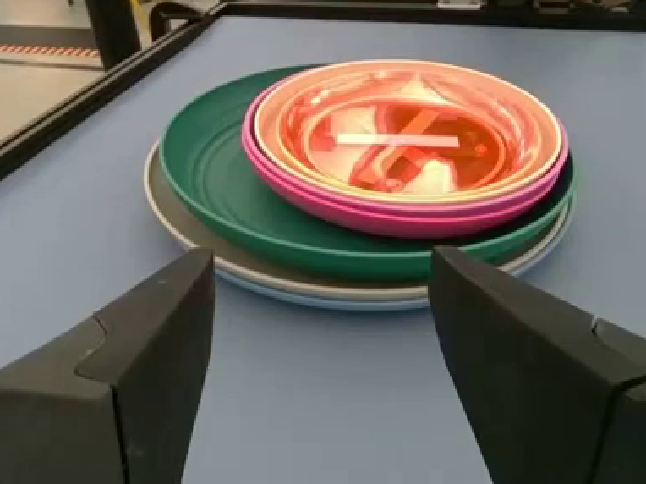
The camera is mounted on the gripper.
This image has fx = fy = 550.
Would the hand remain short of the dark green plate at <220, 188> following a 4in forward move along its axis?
yes
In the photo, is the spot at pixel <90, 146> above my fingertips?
yes
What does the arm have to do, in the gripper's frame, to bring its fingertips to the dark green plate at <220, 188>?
left 4cm, down 7cm, forward 23cm
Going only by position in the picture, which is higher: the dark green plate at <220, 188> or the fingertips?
the dark green plate at <220, 188>
